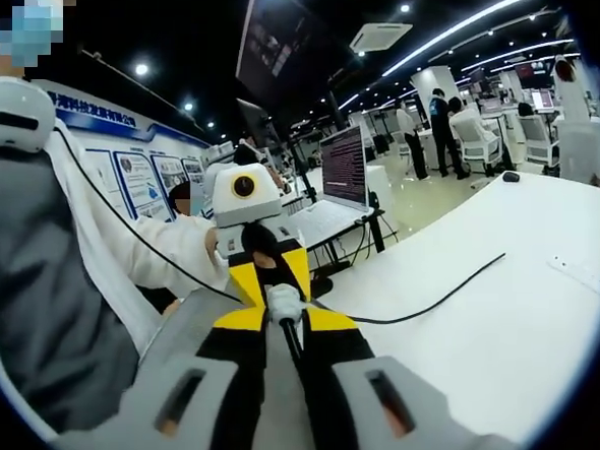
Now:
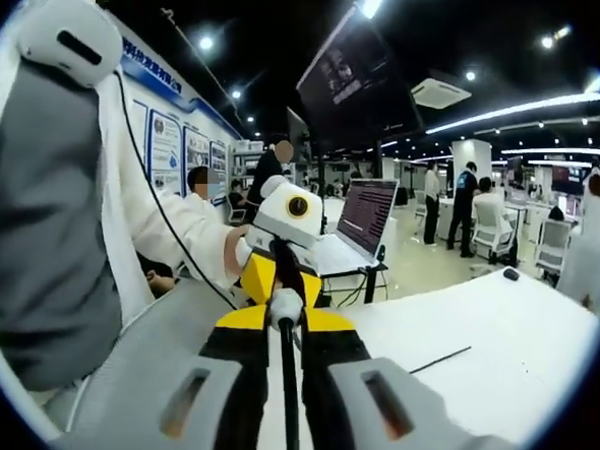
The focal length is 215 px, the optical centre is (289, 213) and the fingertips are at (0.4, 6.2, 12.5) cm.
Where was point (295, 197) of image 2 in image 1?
[238, 178]
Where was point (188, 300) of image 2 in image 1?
[197, 310]
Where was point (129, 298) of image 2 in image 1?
[137, 325]
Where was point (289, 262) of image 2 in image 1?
[268, 247]
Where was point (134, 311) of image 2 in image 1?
[147, 336]
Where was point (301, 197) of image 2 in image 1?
[244, 175]
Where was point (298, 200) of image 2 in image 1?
[242, 180]
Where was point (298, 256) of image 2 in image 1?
[274, 231]
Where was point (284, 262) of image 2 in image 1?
[263, 249]
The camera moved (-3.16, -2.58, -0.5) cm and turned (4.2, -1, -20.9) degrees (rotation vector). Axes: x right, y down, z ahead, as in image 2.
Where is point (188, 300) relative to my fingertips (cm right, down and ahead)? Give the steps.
In image 1: (197, 310)
Lens distortion: too large to triangulate
Depth ≈ 29.7 cm
Right of the camera ≈ -16.1 cm
Down from the camera ≈ 14.0 cm
From the fingertips = (right, down, depth) - fingertips = (-16.1, 14.0, 29.7) - (0.4, 6.2, 12.5) = (-16.5, 7.8, 17.2) cm
Between the fingers? no
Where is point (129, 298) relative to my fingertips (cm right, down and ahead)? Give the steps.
In image 1: (137, 325)
Lens distortion: too large to triangulate
Depth ≈ 19.8 cm
Right of the camera ≈ -20.0 cm
Down from the camera ≈ 10.7 cm
From the fingertips = (right, down, depth) - fingertips = (-20.0, 10.7, 19.8) - (0.4, 6.2, 12.5) = (-20.4, 4.5, 7.3) cm
Between the fingers? no
